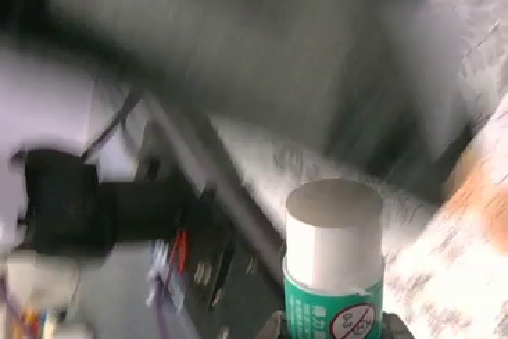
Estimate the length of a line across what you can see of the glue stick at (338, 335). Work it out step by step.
True size ≈ 1.8 cm
Opposite edges: (288, 335), (379, 335)
Size in pixels = 379 − 288 = 91 px
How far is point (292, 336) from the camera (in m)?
0.12
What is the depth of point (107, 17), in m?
0.08
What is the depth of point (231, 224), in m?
0.46
